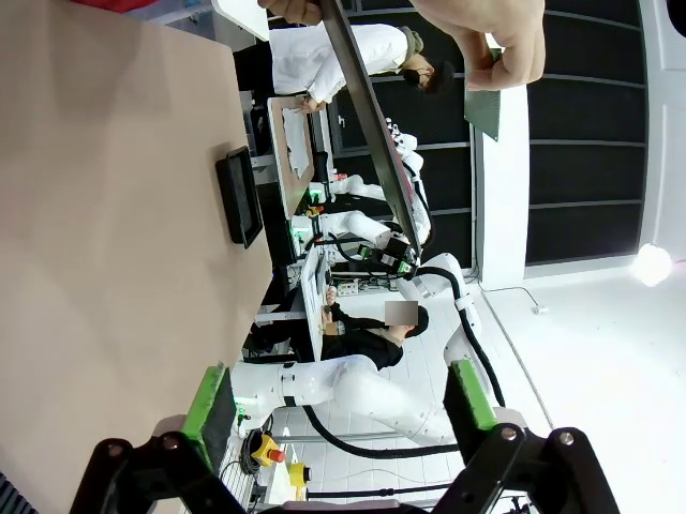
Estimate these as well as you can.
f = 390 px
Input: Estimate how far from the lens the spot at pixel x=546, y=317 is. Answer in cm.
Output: Around 411.5 centimeters.
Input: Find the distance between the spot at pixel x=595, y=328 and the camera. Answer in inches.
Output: Around 146.2 inches.
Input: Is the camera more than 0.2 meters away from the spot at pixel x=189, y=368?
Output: Yes.
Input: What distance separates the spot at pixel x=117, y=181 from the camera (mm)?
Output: Around 374 millimeters.
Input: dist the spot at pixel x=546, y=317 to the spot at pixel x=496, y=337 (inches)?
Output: Around 29.3 inches.
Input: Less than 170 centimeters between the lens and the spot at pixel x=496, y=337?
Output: No.
